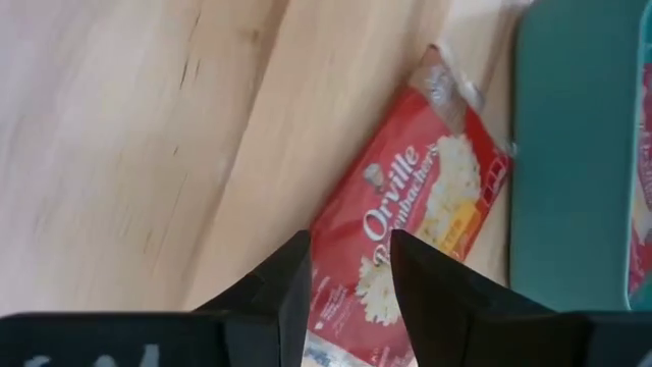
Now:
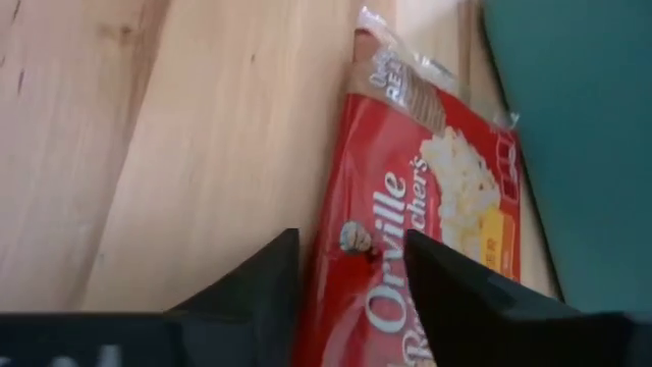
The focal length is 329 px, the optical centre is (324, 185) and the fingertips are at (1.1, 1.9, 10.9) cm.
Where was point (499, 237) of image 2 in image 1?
[466, 221]
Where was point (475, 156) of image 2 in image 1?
[473, 161]
